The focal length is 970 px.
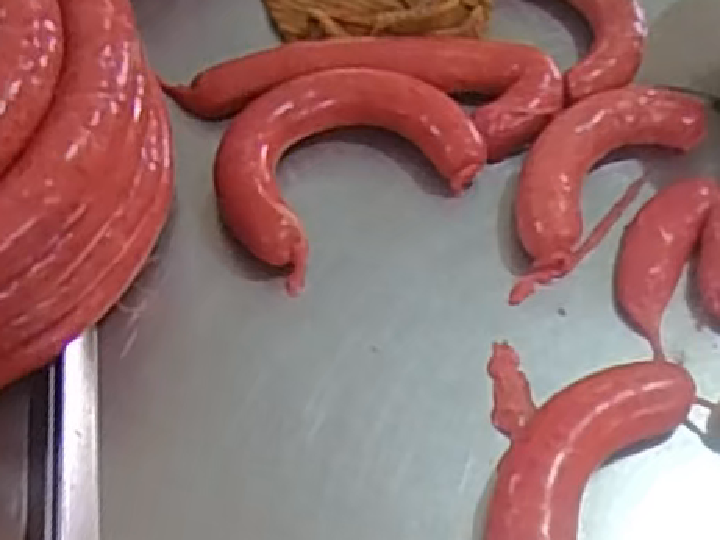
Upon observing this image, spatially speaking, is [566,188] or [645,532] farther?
[566,188]

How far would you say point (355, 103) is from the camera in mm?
632

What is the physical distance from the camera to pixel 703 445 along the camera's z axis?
535 millimetres

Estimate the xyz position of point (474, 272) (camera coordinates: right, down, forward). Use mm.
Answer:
(70, 1, 597)

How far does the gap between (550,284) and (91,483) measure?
28.6 centimetres

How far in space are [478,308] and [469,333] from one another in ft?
0.064

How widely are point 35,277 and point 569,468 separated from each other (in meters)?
0.283

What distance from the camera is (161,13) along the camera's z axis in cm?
72.8

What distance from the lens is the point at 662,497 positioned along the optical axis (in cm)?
51.5

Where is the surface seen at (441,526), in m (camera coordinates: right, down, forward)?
(0.041, 0.131, 0.496)

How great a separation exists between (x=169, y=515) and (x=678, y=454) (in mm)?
274

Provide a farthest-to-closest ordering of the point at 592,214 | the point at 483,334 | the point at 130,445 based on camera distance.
the point at 592,214
the point at 483,334
the point at 130,445

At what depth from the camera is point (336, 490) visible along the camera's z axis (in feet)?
1.662

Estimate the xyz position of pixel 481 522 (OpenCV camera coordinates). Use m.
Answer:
(0.062, 0.129, 0.498)

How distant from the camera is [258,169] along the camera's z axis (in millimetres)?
599

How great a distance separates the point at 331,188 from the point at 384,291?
0.085 m

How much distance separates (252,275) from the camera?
0.592 metres

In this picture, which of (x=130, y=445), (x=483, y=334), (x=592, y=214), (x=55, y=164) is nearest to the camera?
(x=55, y=164)

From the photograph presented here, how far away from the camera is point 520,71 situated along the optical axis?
26.22 inches

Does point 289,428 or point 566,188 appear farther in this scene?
point 566,188

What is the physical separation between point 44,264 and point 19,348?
0.059m

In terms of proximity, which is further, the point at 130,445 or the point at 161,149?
the point at 161,149

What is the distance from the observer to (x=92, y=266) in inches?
20.49
